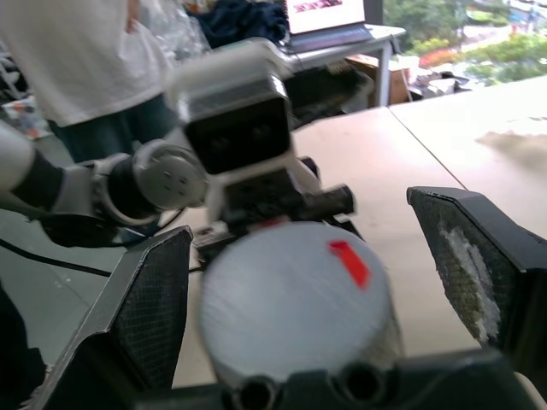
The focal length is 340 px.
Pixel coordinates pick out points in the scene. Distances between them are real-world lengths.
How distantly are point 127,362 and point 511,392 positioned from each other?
0.060m

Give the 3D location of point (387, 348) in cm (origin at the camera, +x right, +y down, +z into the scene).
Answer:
(2.7, 3.3, 7.7)

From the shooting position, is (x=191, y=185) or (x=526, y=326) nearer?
(x=526, y=326)

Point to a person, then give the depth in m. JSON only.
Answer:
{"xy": [77, 51], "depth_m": 0.916}

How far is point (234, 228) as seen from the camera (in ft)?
0.512

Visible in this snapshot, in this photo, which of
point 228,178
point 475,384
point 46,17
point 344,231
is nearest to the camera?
point 475,384

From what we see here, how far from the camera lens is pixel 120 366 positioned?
0.062 meters

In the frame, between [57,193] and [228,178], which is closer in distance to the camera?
[228,178]

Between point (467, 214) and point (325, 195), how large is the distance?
0.331 ft

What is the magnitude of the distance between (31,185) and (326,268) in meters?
0.273

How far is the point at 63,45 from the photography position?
90.0 cm

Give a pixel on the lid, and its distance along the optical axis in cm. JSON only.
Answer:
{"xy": [294, 298], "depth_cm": 7.7}

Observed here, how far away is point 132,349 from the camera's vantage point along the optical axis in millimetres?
63

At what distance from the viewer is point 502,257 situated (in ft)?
0.200

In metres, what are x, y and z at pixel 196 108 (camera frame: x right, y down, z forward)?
(-0.027, -0.036, 0.124)

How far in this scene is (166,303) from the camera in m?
0.078

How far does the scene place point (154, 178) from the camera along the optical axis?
261 millimetres

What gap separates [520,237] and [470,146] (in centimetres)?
48.1

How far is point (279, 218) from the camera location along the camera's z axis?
15.6cm
